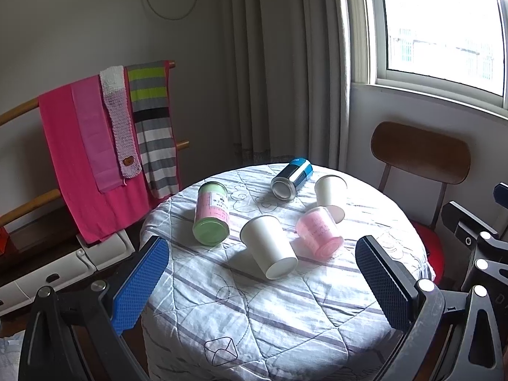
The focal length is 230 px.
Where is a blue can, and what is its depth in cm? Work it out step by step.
Pixel: (292, 178)
Endpoints: (282, 169), (301, 188)
Span in the image = √((301 − 282)² + (188 − 169)²) = 27 px
True span ≈ 5.9 cm
Distance from the camera = focal length × true span / span in the image = 230 × 5.9 / 27 = 50.3 cm
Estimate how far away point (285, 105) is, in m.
1.17
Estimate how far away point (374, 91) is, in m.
0.86
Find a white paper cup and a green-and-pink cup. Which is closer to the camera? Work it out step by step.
White paper cup: pixel (268, 246), depth ≈ 30.9 cm
Green-and-pink cup: pixel (211, 213), depth ≈ 37.3 cm
Comparison: 30.9 < 37.3
Closer to the camera: white paper cup
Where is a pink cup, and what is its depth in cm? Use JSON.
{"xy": [319, 233], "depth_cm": 32.9}
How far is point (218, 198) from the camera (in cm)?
42.1
